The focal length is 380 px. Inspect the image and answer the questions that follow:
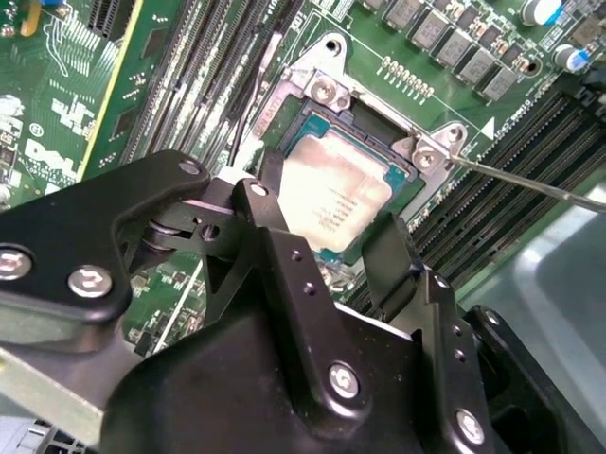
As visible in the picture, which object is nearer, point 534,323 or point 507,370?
point 507,370

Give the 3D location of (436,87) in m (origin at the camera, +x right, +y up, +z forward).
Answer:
(0.049, 0.049, 0.135)

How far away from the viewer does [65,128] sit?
0.148m

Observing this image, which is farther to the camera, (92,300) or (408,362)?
(408,362)

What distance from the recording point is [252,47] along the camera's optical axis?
0.421ft

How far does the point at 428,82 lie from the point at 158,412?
0.427 ft

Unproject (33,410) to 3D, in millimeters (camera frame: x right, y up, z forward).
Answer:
(-44, -30, 60)

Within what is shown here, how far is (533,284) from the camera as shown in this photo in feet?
0.526

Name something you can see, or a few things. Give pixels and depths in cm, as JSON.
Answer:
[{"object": "cpu", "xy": [331, 189], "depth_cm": 14.9}, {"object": "thin retention lever", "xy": [531, 182], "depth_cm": 10.8}]

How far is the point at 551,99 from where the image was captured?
13.3 centimetres

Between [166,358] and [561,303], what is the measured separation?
0.151 meters

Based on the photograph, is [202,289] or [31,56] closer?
[31,56]

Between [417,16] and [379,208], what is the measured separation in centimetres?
6.9

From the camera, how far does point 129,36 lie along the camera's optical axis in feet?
0.325

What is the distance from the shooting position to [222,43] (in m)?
0.128

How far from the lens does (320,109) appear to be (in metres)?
0.137

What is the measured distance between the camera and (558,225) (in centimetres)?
16.1
